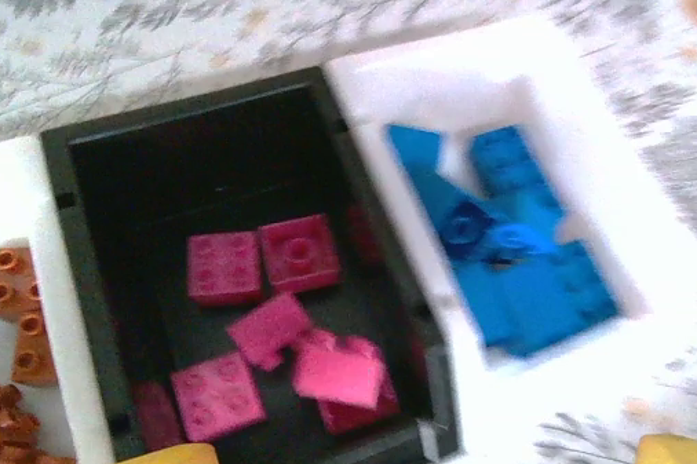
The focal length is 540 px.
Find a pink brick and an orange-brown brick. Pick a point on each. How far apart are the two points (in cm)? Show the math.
Pink brick: at (216, 394), depth ≈ 23.7 cm
Orange-brown brick: at (15, 296), depth ≈ 24.1 cm
Difference in the image plane ≈ 10.3 cm
Depth difference = 24.1 − 23.7 = 0.4 cm
Straight-line distance = √(difference in the image plane² + depth difference²) = √(10.3² + 0.4²) = 10.3 cm
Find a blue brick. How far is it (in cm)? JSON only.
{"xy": [419, 146], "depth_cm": 28.3}
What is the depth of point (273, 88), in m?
0.234
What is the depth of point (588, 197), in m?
0.281
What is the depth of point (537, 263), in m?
0.269
